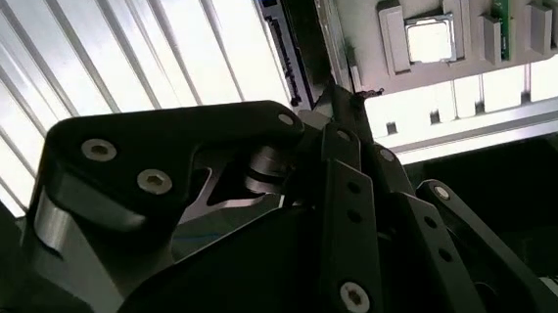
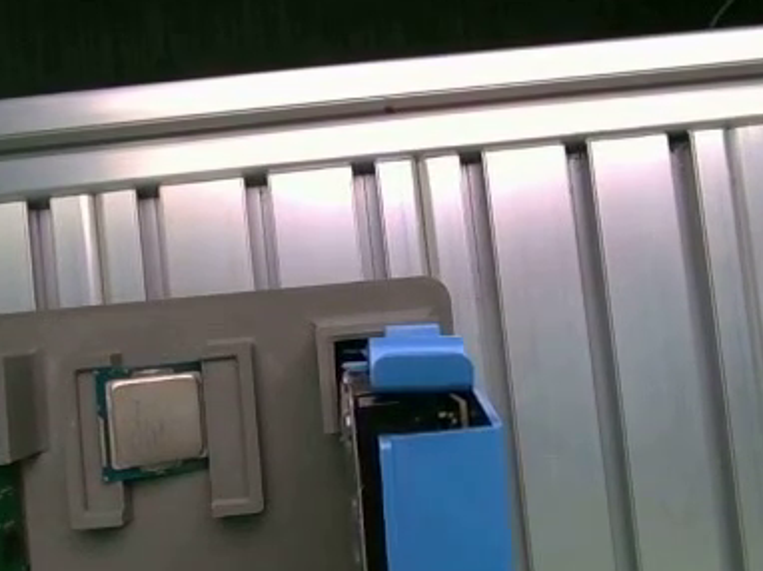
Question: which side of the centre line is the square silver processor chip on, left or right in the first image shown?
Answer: right

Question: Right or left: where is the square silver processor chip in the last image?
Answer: left

